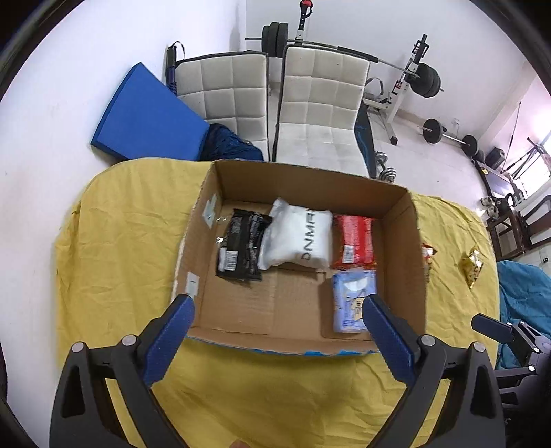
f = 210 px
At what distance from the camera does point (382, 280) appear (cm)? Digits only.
34.6
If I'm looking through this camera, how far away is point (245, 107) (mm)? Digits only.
744
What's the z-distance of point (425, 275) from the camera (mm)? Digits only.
244
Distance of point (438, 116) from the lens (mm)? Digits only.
1590
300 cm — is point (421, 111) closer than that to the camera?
yes
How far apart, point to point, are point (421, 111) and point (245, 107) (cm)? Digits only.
211.5
